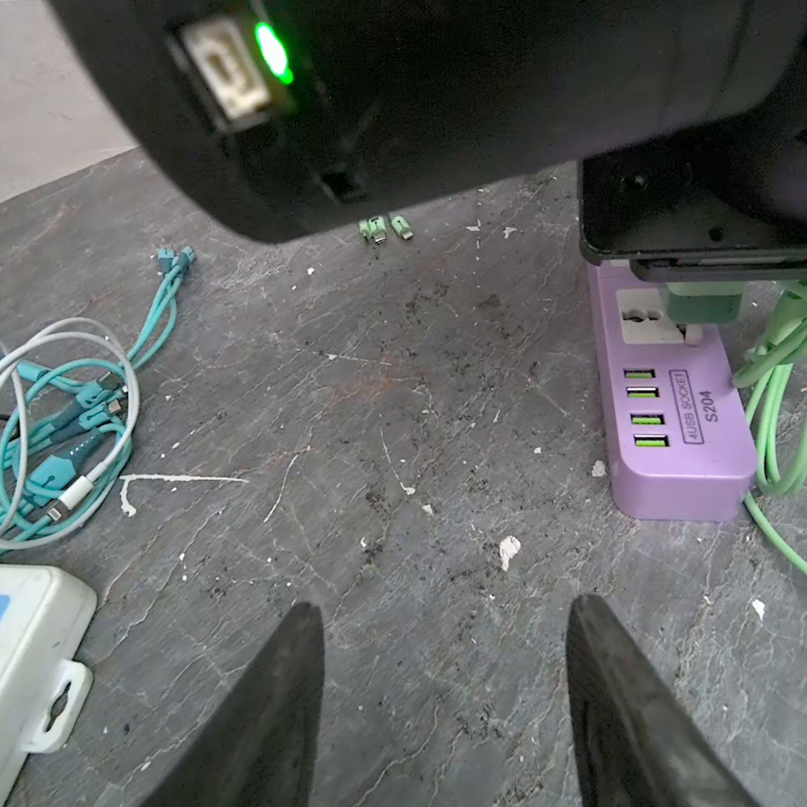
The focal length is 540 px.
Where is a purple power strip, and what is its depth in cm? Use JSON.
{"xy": [686, 448], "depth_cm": 20.4}
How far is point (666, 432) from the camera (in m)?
0.209
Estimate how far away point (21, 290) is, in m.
0.396
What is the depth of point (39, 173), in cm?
52.2
